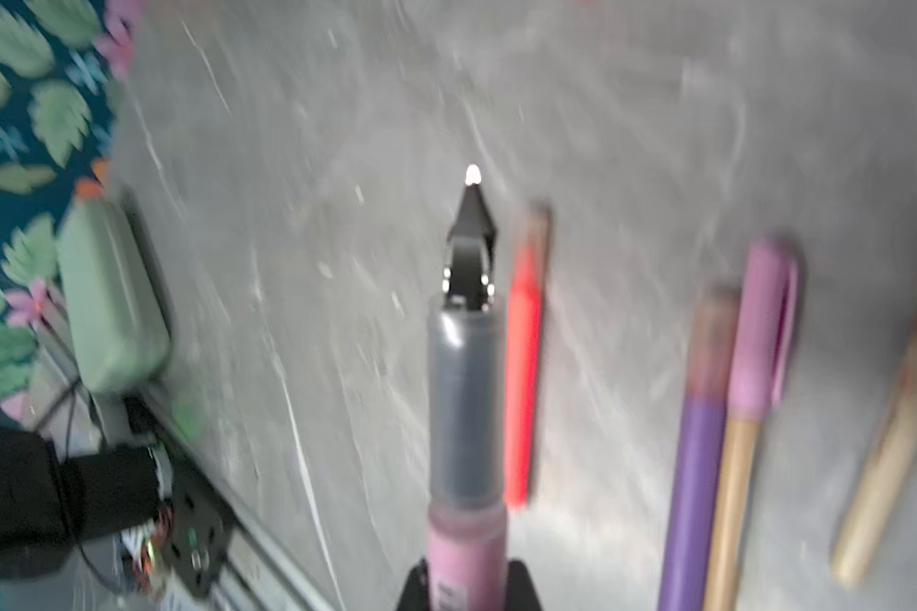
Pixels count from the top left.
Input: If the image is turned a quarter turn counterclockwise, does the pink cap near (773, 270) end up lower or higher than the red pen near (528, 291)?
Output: higher
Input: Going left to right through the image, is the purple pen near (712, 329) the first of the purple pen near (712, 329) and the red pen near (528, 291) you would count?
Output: no
